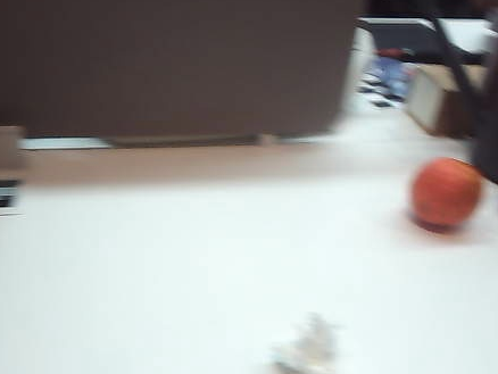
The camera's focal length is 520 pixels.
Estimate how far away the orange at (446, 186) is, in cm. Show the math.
Physical span ≈ 7.2 cm
Opposite edges: (446, 158), (446, 225)
Span in the image = 225 − 158 = 67 px
Distance = focal length × physical span ÷ span in the image = 520 × 7.2 ÷ 67 = 55.9 cm
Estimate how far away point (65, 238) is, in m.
0.537
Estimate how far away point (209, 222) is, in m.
0.574
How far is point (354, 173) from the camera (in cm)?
68.3
